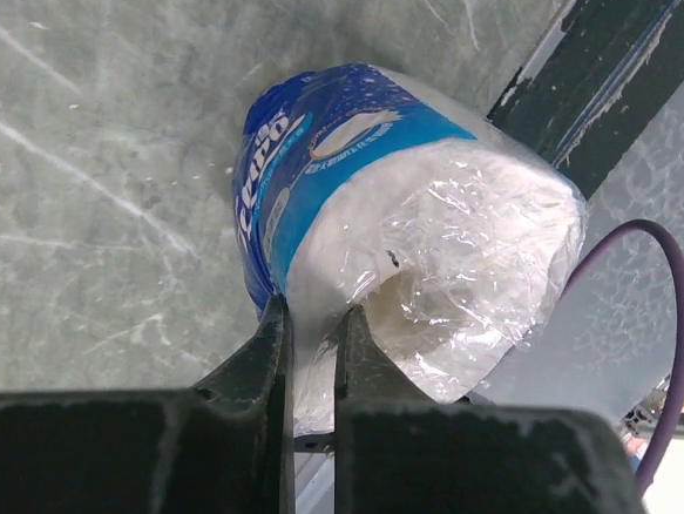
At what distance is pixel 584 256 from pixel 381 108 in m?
0.297

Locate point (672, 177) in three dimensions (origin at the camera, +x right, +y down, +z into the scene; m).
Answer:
(0.254, -0.061, 0.347)

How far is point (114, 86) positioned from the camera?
0.184m

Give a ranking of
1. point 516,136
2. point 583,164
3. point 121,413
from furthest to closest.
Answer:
1. point 583,164
2. point 516,136
3. point 121,413

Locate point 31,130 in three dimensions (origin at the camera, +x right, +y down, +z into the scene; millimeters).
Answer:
(-124, -50, 182)

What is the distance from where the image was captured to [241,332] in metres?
0.281

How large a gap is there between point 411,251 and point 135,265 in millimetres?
163

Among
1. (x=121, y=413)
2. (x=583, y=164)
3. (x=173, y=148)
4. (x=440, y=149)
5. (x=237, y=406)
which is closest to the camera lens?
(x=121, y=413)

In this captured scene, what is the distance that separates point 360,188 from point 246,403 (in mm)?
58

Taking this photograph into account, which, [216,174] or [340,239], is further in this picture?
[216,174]

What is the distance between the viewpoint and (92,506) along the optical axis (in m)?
0.036

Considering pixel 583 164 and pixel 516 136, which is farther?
pixel 583 164

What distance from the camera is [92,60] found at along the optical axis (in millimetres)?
177

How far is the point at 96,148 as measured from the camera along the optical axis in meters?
0.195

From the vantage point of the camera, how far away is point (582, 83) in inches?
10.53

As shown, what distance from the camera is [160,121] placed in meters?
0.198

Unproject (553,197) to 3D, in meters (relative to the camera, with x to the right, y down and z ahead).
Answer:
(0.058, -0.016, 0.124)

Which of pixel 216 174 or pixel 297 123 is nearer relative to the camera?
pixel 297 123

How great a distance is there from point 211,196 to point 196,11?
81mm

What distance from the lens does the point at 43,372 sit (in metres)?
0.246

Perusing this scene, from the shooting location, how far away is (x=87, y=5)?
167 mm

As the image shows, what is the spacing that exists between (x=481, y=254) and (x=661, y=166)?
291 mm

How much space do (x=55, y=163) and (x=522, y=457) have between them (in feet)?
0.708
